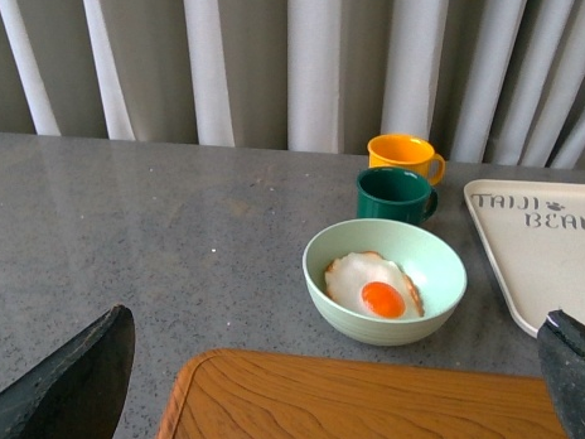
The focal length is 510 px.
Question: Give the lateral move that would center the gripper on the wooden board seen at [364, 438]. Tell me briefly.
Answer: Close to 4.1 cm right.

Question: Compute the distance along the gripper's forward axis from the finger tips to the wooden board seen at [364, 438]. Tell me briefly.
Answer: About 12.8 cm.

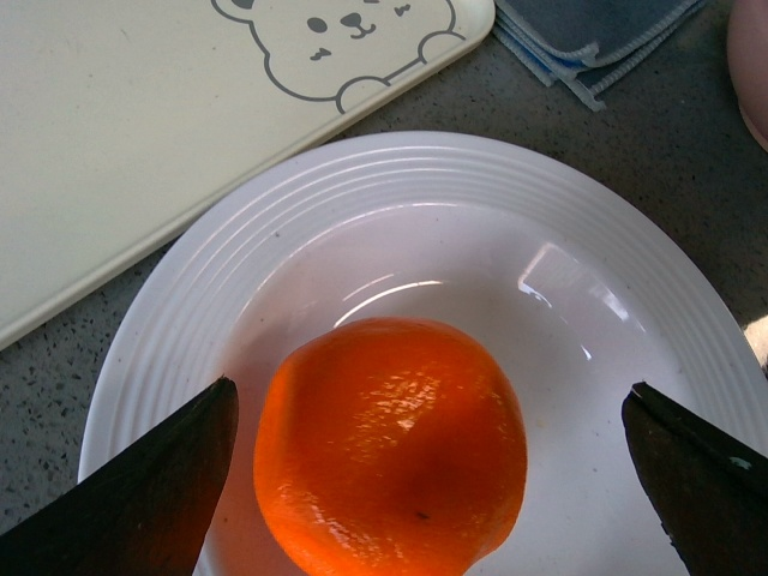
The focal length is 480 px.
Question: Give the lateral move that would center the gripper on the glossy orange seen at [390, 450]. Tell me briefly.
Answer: Close to 0.7 cm left.

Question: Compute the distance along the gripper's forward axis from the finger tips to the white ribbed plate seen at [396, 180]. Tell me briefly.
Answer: About 9.1 cm.

